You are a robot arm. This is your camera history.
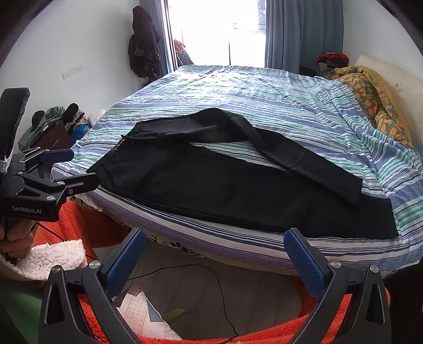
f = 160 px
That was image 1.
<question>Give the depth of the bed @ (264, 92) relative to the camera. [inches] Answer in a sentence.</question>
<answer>Along the camera's viewing axis, the bed @ (264, 92) is 33.7 inches out.</answer>
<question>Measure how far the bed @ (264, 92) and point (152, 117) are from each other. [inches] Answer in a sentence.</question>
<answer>Taking depth into account, the bed @ (264, 92) and point (152, 117) are 26.3 inches apart.</answer>
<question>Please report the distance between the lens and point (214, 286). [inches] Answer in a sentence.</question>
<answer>In camera coordinates, point (214, 286) has a depth of 22.7 inches.</answer>
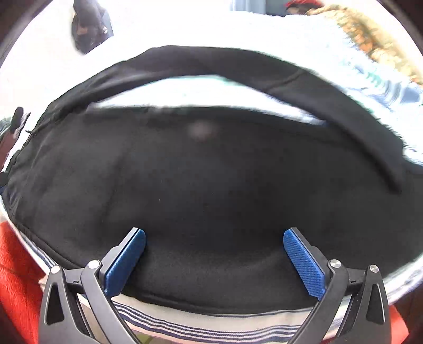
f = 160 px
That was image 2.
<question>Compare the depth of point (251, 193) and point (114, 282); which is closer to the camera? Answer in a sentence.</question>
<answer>Of point (114, 282) and point (251, 193), the one nearer the lens is point (114, 282).</answer>
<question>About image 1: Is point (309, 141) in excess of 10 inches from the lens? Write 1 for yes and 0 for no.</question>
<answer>1</answer>
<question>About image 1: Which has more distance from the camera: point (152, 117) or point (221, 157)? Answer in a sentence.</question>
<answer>Of point (221, 157) and point (152, 117), the one farther from the camera is point (152, 117).</answer>
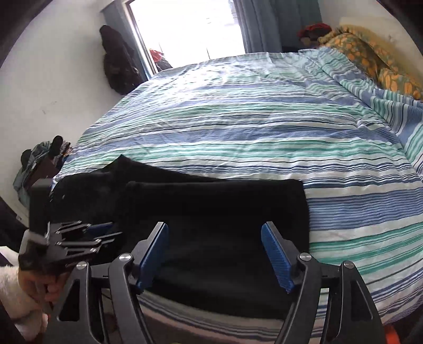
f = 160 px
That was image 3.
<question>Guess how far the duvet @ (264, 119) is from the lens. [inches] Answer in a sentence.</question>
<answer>In camera coordinates, the duvet @ (264, 119) has a depth of 14.7 inches.</answer>
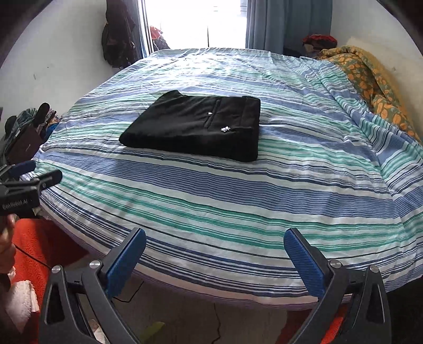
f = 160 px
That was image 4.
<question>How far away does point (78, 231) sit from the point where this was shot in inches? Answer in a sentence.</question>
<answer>In this image, the depth of point (78, 231) is roughly 9.5 inches.</answer>
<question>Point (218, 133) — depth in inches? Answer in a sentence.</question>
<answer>The z-distance from the camera to point (218, 133) is 12.6 inches.</answer>
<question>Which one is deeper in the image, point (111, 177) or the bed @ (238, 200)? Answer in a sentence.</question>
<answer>Comparing the bed @ (238, 200) with point (111, 177), the object at greater depth is point (111, 177).</answer>
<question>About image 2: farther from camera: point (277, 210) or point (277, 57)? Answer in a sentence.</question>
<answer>From the camera's viewpoint, the farther of point (277, 210) and point (277, 57) is point (277, 57).</answer>
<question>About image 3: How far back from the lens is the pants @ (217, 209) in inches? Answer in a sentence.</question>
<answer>The camera is separated from the pants @ (217, 209) by 8.3 inches.</answer>
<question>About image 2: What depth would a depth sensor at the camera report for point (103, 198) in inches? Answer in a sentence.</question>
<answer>Along the camera's viewing axis, point (103, 198) is 5.6 inches out.</answer>
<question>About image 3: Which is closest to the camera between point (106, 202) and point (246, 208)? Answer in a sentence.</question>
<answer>Comparing point (106, 202) and point (246, 208), the smaller distance from the camera belongs to point (246, 208).</answer>
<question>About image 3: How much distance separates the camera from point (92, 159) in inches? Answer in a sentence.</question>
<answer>The camera's distance to point (92, 159) comes out to 19.0 inches.</answer>
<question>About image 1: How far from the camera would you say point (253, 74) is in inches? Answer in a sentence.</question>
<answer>The depth of point (253, 74) is 46.6 inches.</answer>
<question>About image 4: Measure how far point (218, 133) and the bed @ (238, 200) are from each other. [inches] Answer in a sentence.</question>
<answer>Measured in 3D, the distance from point (218, 133) to the bed @ (238, 200) is 5.6 inches.</answer>
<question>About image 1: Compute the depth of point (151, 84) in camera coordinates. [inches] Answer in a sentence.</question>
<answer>Looking through the camera, point (151, 84) is about 42.1 inches away.</answer>
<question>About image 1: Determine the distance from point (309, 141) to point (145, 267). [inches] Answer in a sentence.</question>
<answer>The direct distance between point (309, 141) and point (145, 267) works out to 33.6 inches.</answer>
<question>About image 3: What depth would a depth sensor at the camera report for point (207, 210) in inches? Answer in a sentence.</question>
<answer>The range from the camera to point (207, 210) is 8.4 inches.</answer>
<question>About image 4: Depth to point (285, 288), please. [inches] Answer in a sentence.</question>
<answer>Point (285, 288) sits 7.2 inches from the camera.</answer>
